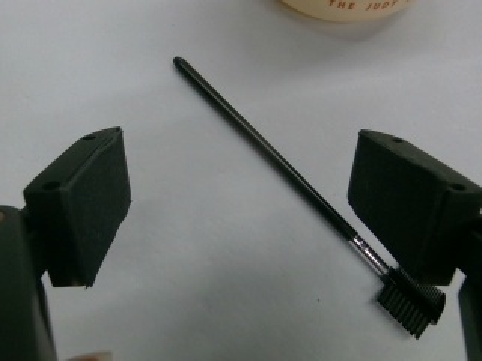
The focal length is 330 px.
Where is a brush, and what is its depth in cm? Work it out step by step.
Pixel: (413, 301)
Edges: (173, 61), (435, 323)
Span in the image = sqrt((435 - 173)**2 + (323 - 61)**2) = 371 px
True span ~ 16.5 cm
Distance = focal length * true span / span in the image = 330 * 16.5 / 371 = 14.7 cm
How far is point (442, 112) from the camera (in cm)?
16.1
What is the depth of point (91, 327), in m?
0.134
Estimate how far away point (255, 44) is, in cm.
16.2
